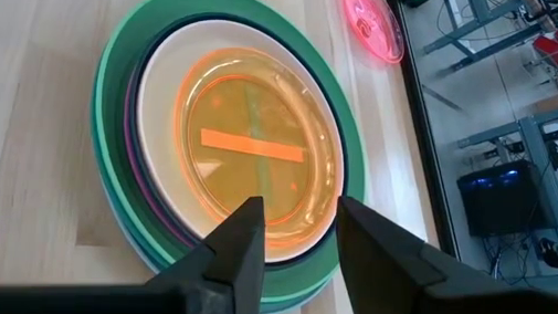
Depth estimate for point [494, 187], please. I'd say 2.681 m.
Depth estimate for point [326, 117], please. I'd say 0.324 m.
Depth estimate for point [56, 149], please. I'd say 0.218 m.
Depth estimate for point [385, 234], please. I'd say 0.080 m.
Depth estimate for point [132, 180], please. I'd say 0.200 m.
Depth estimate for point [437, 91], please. I'd say 3.131 m.
